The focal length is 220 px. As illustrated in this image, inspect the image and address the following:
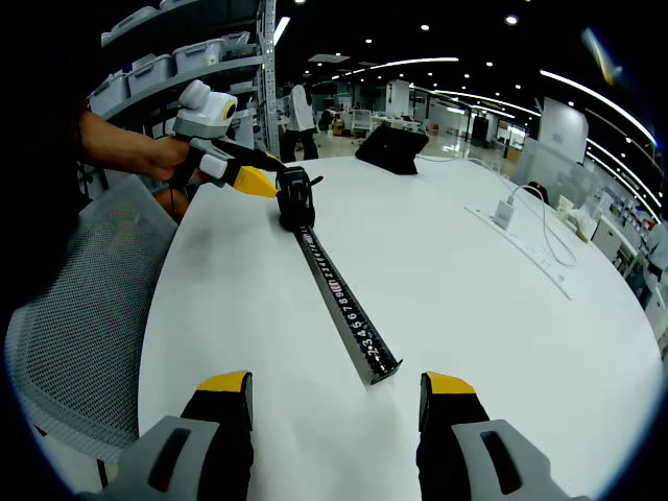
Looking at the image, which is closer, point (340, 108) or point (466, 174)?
point (466, 174)

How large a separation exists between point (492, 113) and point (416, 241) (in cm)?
649.0

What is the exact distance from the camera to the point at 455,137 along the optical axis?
409.3cm

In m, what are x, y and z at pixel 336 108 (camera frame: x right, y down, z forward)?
(-0.008, -4.096, 4.667)

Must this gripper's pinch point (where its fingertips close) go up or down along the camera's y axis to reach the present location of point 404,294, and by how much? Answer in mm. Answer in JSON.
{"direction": "up", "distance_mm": 31}

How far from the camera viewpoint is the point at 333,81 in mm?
4379

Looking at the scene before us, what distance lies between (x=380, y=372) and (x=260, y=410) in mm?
98

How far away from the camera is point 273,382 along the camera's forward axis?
0.16 meters

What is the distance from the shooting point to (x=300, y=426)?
0.13m

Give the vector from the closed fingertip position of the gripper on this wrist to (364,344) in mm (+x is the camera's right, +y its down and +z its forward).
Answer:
(19, 3, 46)

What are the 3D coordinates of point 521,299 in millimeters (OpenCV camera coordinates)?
(248, 44, 219)

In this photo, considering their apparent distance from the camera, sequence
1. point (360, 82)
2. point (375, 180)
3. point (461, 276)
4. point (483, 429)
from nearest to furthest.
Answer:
point (483, 429) → point (461, 276) → point (375, 180) → point (360, 82)

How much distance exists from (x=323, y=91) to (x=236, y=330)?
637.7 cm

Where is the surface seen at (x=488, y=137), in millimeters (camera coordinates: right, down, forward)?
(3939, -3343, 3987)

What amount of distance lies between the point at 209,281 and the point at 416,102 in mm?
6410

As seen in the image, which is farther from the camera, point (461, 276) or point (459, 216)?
point (459, 216)

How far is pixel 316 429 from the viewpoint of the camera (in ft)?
0.43

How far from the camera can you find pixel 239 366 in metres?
0.17

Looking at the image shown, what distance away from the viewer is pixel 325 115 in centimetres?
447.0

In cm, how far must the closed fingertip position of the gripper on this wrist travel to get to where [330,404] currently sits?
5.0

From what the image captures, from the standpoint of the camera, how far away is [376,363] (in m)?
0.16

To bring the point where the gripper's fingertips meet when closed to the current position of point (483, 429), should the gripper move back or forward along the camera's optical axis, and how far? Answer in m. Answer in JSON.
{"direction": "back", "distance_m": 0.081}

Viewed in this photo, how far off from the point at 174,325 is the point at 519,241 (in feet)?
1.85

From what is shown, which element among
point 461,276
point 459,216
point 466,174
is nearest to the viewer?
point 461,276

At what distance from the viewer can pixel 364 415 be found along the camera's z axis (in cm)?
13.9

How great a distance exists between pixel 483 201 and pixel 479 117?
241.14 inches

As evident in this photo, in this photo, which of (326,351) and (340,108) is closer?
(326,351)
